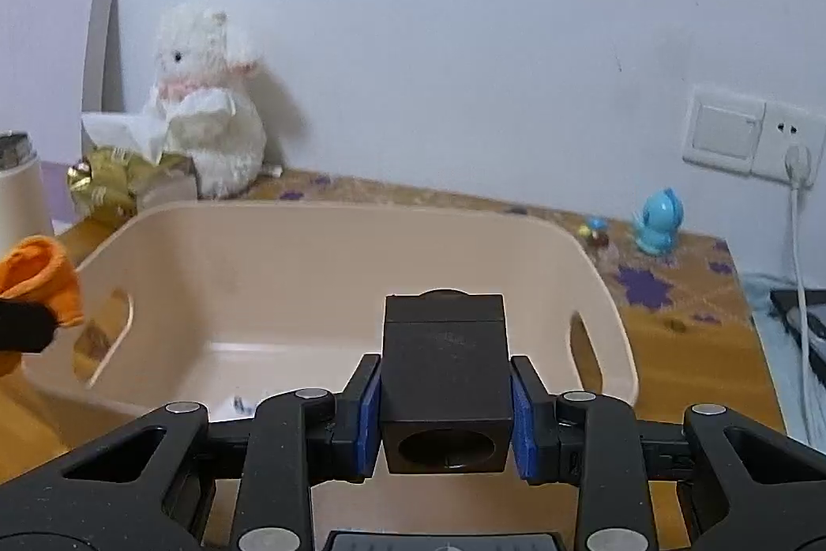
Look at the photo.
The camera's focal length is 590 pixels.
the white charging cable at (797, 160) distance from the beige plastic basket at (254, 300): 58 centimeters.
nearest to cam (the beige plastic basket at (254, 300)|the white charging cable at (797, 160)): The beige plastic basket.
